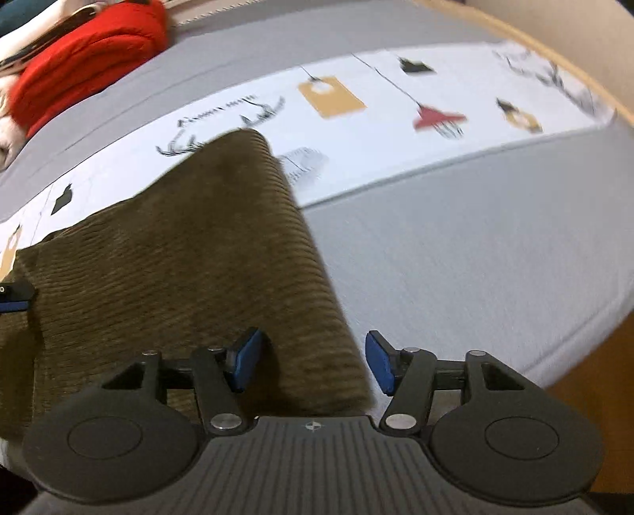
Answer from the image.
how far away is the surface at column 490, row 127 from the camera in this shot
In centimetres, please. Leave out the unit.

30.4

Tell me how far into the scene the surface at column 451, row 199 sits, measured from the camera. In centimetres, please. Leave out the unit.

25.5

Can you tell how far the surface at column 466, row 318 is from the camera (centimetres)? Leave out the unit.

20.3

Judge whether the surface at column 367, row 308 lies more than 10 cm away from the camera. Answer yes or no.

Yes.

